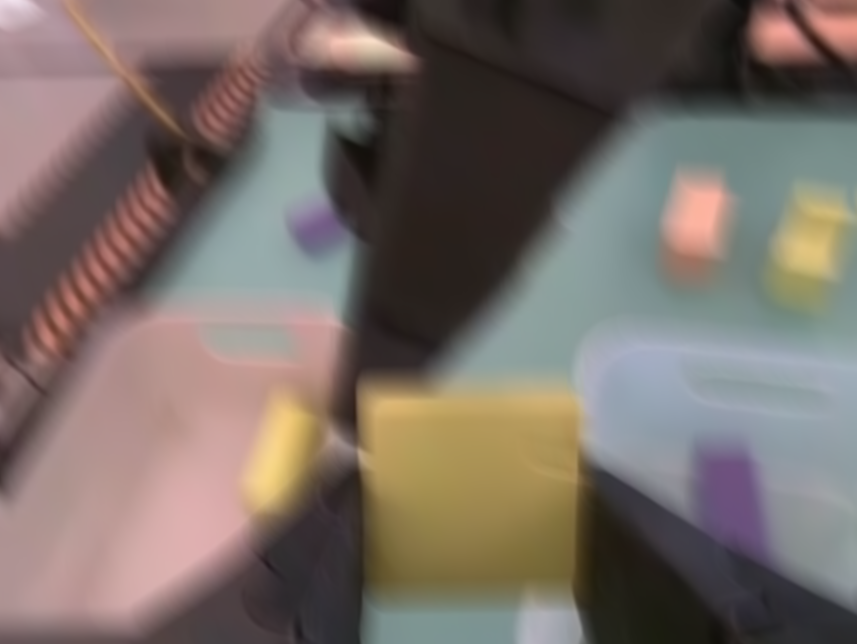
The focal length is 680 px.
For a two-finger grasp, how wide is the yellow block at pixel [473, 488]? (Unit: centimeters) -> 3.0
